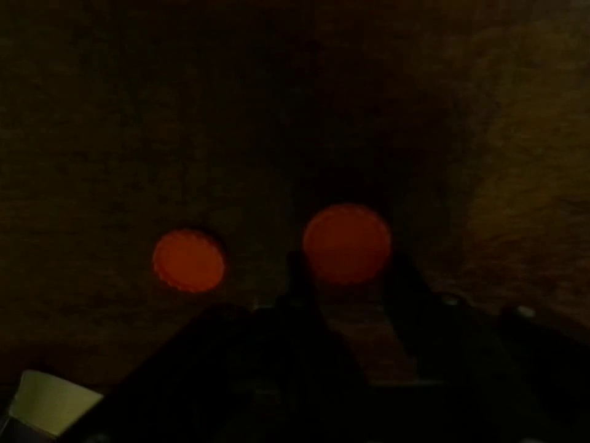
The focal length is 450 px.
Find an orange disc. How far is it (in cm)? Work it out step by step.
Location: (346, 232)
Edges: (303, 244), (391, 244)
Apparent size = 391 - 303 = 88 px
Real size ≈ 3.0 cm
Distance from the camera = focal length · real size / apparent size = 450 · 3.0 / 88 = 15.3 cm
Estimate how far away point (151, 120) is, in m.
0.164
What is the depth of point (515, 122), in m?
0.151
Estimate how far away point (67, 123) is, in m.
0.168
